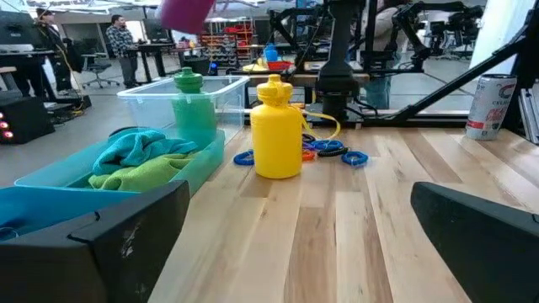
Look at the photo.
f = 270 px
From end to end, how long is the white can @ (497, 85) (centimetres)? Reply in plain English. Answer: From one end to the other, the white can @ (497, 85) is roughly 14.9 centimeters.
Camera distance of the green bottle @ (194, 106) (centimetres)? Reply in plain English. Answer: From the lens, the green bottle @ (194, 106) is about 56.9 centimeters away.
Give the depth of the teal cloth @ (136, 147) relative to the camera. Answer in centimetres. Reply in plain English. Answer: The teal cloth @ (136, 147) lies at roughly 44.6 centimeters from the camera.
So how far away from us is the yellow bottle @ (275, 118) in this picture (centimetres)? Reply in plain English. Answer: Looking through the camera, the yellow bottle @ (275, 118) is about 44.6 centimeters away.
